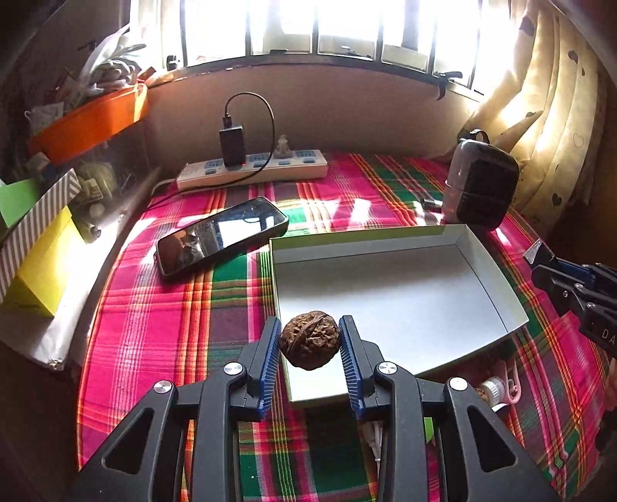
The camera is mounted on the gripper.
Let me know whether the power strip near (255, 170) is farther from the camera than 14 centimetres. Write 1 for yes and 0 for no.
1
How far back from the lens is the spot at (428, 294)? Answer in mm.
about 221 millimetres
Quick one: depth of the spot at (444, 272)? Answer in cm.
about 24.2 centimetres
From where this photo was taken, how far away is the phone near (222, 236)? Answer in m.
about 0.261 metres
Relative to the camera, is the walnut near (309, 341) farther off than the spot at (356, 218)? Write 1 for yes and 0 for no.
0
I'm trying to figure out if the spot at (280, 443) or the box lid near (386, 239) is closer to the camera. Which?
the spot at (280, 443)
